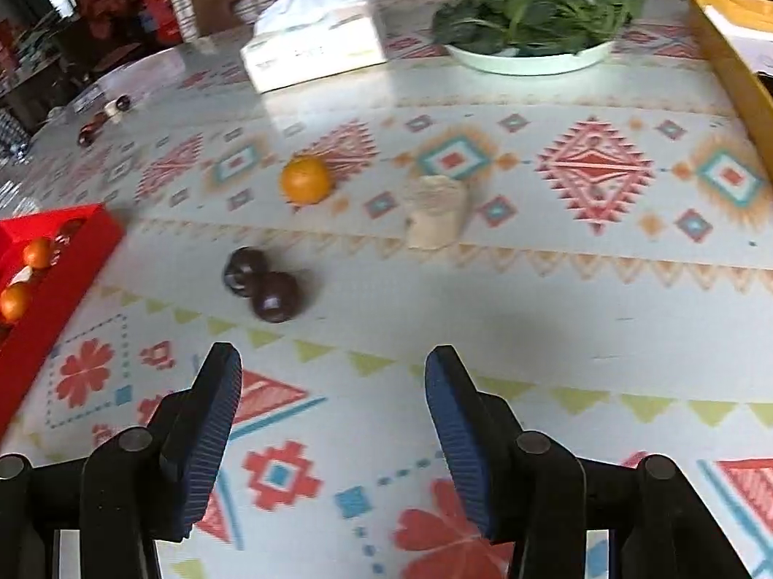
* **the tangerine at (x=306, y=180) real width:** 3.2cm.
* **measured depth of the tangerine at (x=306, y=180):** 27.8cm.
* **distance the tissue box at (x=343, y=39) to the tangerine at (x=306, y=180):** 20.4cm.
